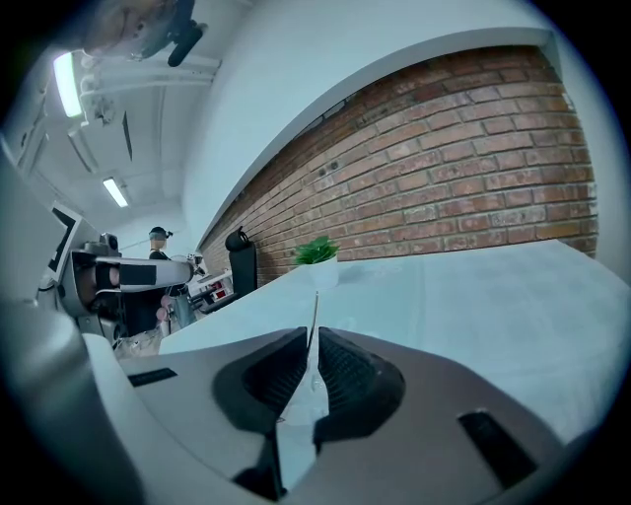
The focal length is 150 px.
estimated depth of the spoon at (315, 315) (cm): 35.1
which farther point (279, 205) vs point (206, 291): point (206, 291)
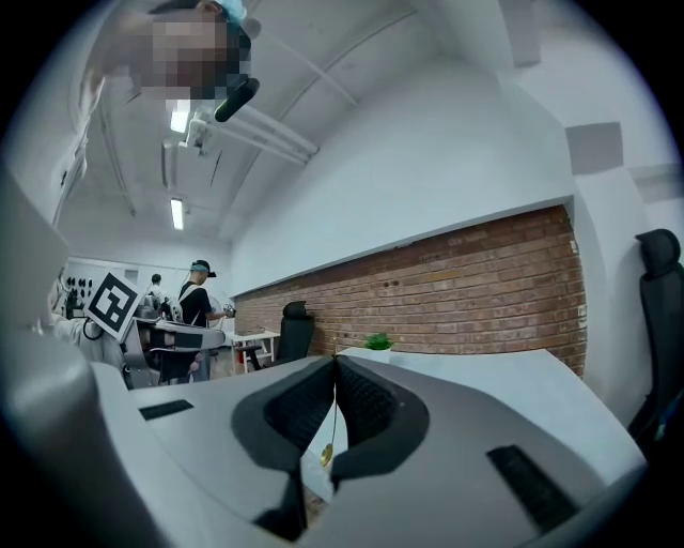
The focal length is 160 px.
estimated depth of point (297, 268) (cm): 156.1
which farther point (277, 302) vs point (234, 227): point (234, 227)
